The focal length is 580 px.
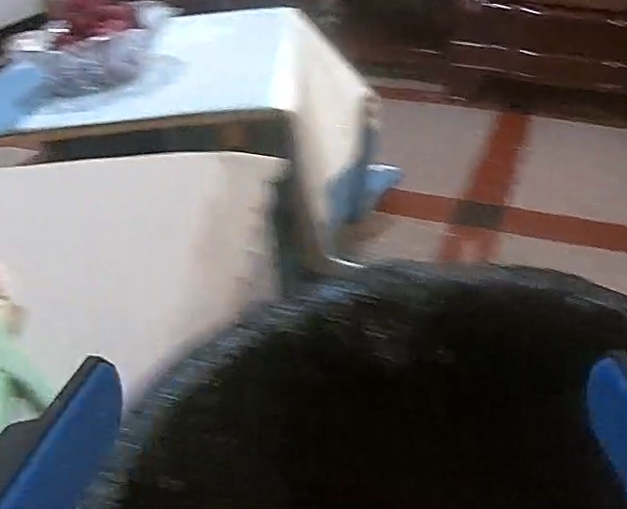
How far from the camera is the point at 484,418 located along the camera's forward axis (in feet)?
1.16

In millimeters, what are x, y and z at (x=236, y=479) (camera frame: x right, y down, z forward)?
(-43, 123, 298)

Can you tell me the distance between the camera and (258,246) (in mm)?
519

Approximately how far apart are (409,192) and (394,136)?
13.98 inches

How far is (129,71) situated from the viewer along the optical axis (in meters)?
0.78

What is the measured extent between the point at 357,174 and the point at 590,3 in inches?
45.32

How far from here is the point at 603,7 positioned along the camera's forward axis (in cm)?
163.4

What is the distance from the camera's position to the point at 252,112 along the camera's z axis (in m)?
0.68

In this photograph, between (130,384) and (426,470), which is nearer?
(130,384)

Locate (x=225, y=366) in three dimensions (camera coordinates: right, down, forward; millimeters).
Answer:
(-46, 59, 295)

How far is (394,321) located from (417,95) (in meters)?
1.83

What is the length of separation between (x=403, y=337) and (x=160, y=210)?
258mm

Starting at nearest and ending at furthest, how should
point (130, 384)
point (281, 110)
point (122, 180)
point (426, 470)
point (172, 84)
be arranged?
point (130, 384) < point (426, 470) < point (122, 180) < point (281, 110) < point (172, 84)

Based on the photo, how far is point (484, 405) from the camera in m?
0.35

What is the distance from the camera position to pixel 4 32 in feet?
11.07

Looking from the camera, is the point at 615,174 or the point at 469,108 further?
the point at 469,108

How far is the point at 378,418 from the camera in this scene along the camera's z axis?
1.151ft
